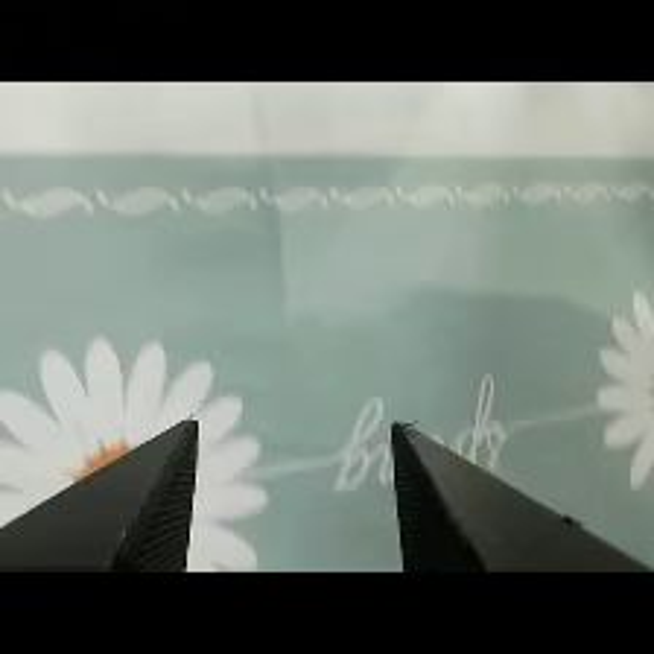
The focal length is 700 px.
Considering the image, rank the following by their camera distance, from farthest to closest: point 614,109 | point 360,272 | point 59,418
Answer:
point 614,109 > point 360,272 > point 59,418

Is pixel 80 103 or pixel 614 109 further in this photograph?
pixel 614 109

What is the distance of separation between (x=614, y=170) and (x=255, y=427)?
0.826 ft

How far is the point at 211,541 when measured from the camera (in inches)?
11.40

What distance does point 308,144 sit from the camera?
0.316 metres

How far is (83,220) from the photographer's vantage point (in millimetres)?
275

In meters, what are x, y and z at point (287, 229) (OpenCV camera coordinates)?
(-0.008, -0.048, 0.311)

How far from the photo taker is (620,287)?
0.390 metres

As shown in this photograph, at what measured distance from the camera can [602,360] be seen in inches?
15.06

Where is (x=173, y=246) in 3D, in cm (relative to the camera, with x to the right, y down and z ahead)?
(-5.4, -3.8, 29.0)

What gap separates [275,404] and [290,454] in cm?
2.3

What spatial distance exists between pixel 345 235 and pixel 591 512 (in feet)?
0.656

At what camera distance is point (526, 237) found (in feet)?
1.197

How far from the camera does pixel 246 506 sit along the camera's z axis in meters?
0.297

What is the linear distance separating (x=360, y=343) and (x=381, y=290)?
0.089ft

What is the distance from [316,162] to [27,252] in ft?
0.429

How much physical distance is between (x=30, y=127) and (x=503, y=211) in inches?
8.93

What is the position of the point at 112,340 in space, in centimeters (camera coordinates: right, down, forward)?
(-7.6, 0.1, 27.8)

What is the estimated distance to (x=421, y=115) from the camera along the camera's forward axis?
34.1cm

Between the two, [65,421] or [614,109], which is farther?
[614,109]

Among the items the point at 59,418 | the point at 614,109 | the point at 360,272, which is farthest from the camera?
the point at 614,109

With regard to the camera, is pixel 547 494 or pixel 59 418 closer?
pixel 59 418

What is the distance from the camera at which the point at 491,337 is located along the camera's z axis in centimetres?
35.3
